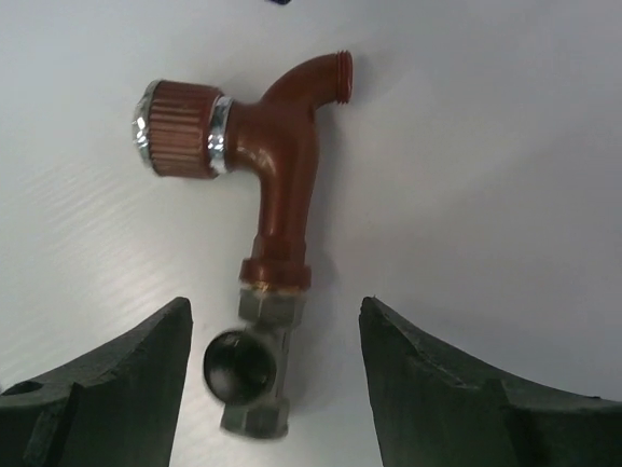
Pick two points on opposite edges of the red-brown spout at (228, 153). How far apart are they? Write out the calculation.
Actual size: about 7.0 cm
Edges: (135, 134), (315, 172)
Size in the image = sqrt((315 - 135)^2 + (172 - 134)^2) = 184 px
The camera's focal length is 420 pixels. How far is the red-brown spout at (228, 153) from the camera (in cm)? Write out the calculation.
Depth = focal length * actual size / size in the image = 420 * 7.0 / 184 = 16.0 cm
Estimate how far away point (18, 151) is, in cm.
20.6
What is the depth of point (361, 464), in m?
0.17
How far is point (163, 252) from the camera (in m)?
0.19
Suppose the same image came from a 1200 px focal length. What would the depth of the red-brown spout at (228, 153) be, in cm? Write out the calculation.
Depth = focal length * actual size / size in the image = 1200 * 7.0 / 184 = 45.7 cm
